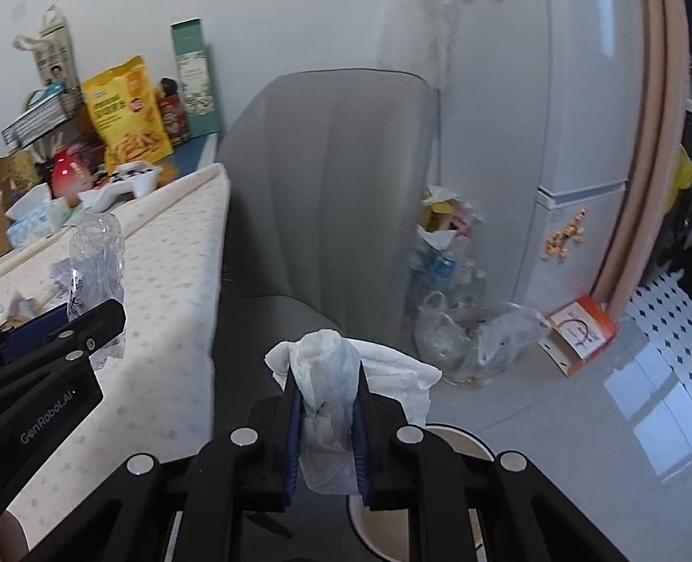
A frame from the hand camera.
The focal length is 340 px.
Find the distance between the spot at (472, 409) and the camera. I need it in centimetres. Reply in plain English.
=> The range from the camera to the spot at (472, 409) is 94.3 cm.
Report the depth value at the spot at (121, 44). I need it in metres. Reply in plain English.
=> From where the picture was taken, the spot at (121, 44) is about 0.663 m away.
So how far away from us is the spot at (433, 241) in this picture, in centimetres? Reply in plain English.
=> Measured from the camera, the spot at (433, 241) is 100.0 cm away.
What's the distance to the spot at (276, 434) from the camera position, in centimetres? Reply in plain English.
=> From the lens, the spot at (276, 434) is about 7.8 cm away.
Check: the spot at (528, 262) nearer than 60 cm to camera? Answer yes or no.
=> no
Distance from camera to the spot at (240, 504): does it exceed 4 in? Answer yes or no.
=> no
